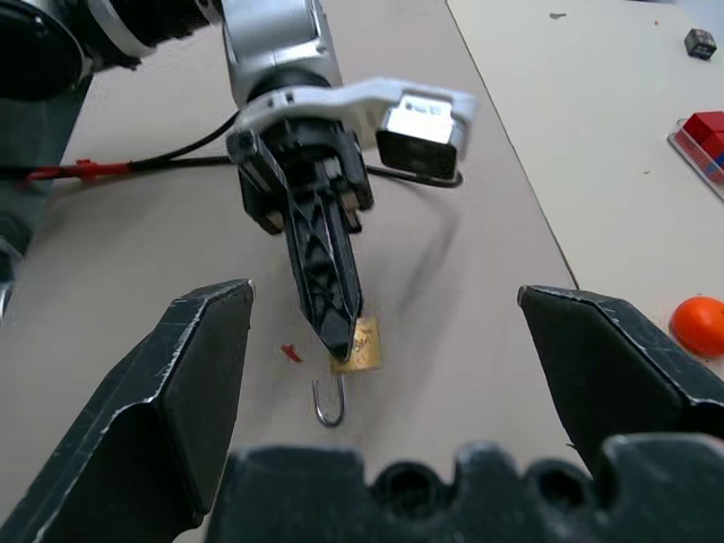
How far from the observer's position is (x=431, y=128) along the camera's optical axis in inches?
8.10

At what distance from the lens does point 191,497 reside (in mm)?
67

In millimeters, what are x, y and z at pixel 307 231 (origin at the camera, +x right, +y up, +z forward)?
(-23, 18, 211)

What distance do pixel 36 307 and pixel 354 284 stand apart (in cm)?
20.0

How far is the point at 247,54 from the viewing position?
0.754 feet

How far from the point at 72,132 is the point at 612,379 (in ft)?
1.316

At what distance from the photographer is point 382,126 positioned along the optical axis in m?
0.210

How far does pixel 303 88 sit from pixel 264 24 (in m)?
0.045

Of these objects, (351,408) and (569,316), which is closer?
(569,316)

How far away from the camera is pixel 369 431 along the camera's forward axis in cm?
25.0

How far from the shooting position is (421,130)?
206 millimetres

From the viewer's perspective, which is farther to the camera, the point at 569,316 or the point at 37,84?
the point at 37,84

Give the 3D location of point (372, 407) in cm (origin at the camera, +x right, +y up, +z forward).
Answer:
(1.0, -8.1, 25.8)

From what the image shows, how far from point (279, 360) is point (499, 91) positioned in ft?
1.214

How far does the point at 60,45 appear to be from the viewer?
24.7cm

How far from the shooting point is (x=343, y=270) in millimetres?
202

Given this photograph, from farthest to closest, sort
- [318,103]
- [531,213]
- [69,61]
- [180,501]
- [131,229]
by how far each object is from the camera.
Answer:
[531,213]
[131,229]
[69,61]
[318,103]
[180,501]

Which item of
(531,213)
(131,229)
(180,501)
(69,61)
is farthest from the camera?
(531,213)

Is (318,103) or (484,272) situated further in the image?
(484,272)

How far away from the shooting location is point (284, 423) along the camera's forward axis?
246 millimetres

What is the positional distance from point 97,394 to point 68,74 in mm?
273

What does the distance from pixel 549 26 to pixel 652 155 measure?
244 mm

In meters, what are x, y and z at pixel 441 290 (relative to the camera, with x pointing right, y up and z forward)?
(0.060, -0.015, 0.311)
